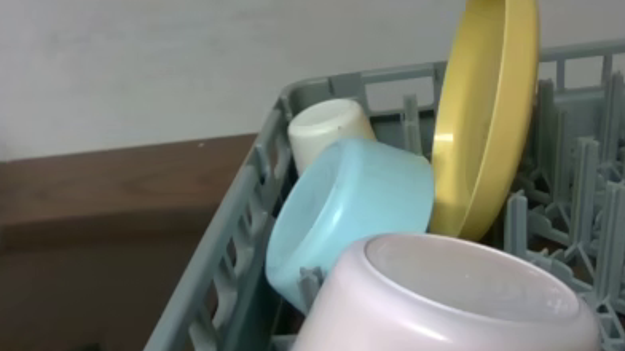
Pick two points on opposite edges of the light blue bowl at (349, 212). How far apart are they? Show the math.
Physical size ~ 10.7 cm
Edge pixels: (267, 263), (423, 157)
Apparent size = sqrt((423 - 267)**2 + (263 - 157)**2) = 189 px
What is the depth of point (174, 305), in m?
0.228
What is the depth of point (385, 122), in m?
0.481
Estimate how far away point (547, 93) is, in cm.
45.1
